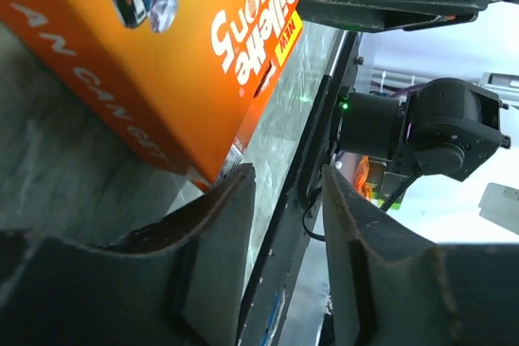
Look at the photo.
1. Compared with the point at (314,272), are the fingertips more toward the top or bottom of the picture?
top
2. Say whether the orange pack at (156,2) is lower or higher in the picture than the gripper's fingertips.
higher
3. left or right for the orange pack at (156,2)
left
